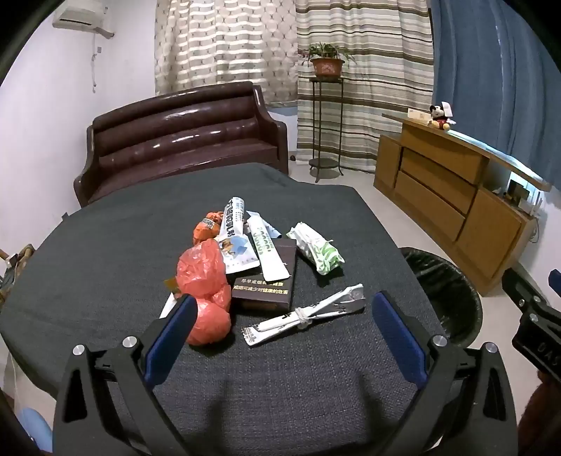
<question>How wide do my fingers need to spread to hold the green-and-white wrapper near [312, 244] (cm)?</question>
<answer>2.7 centimetres</answer>
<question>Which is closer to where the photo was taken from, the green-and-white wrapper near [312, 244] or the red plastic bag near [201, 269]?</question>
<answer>the red plastic bag</answer>
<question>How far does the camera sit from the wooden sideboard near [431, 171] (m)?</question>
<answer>1.017 metres</answer>
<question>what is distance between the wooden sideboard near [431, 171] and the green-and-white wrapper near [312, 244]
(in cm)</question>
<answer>121.9 centimetres</answer>
